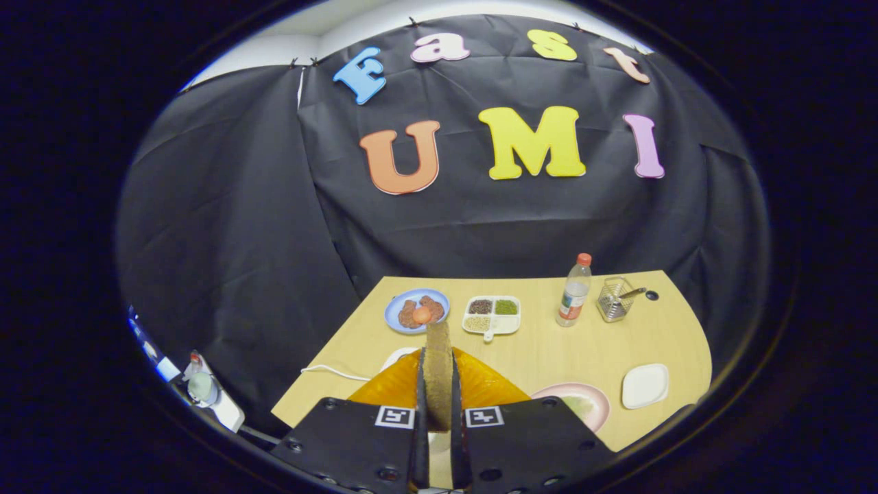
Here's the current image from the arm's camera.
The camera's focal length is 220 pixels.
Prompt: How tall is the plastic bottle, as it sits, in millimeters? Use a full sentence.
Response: In this pose, the height of the plastic bottle is 230mm.

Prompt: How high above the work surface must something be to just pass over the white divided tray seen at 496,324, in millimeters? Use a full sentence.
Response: The top of the white divided tray seen at 496,324 is 18mm above the work surface.

